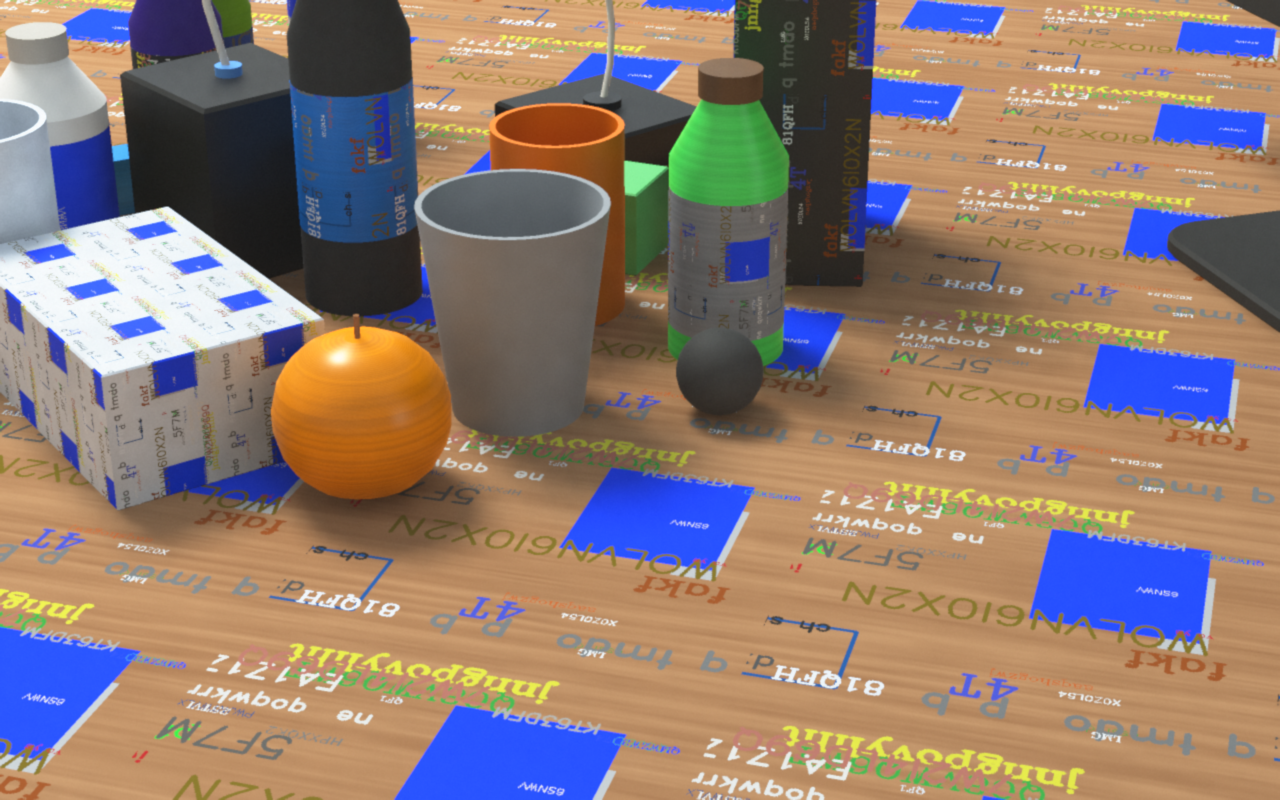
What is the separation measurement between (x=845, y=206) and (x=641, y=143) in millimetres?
198

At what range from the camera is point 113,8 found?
62.81 inches

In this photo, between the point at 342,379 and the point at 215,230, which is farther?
the point at 215,230

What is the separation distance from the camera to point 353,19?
104.1 cm

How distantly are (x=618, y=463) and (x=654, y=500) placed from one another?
37 millimetres

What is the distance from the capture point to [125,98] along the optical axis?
114.4cm

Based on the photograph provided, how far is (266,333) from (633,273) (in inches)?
10.57

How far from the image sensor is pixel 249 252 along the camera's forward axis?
113.0 cm

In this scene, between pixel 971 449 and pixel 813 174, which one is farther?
pixel 813 174

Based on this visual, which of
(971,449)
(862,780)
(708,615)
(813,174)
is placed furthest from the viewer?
(813,174)

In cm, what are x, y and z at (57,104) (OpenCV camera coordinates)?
(-29.3, -14.9, 110.5)

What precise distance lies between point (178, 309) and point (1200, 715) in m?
0.46

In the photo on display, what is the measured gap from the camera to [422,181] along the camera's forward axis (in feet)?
4.18

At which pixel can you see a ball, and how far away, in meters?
[719, 371], 0.979 meters

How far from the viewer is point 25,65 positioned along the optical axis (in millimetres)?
1106

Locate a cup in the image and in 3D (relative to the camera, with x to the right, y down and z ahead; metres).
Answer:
(514, 293), at (-0.054, -0.046, 0.943)

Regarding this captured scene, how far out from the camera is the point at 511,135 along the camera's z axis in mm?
1096

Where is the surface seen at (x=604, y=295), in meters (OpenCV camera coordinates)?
(-0.018, -0.052, 1.089)

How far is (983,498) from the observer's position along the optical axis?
0.93 m
